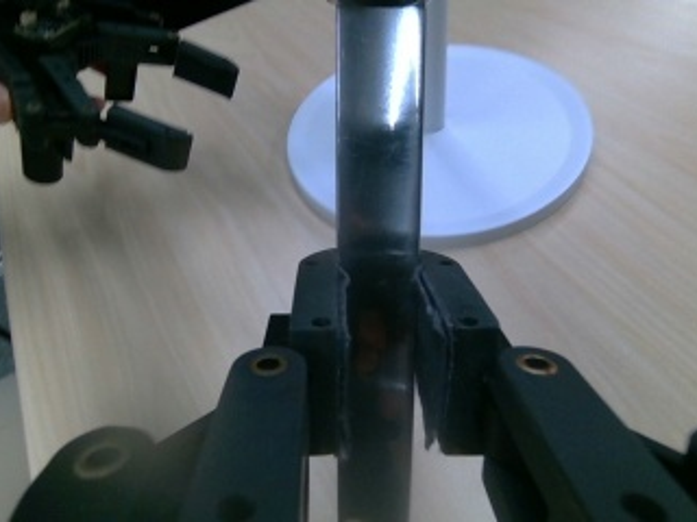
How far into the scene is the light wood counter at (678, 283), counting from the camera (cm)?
24.9
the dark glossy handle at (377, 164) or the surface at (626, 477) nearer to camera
surface at (626, 477)
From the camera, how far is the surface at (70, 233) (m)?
0.331
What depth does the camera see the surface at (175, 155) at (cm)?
22.9
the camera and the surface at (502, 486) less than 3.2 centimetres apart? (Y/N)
N.
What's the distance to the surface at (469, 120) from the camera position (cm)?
33.2
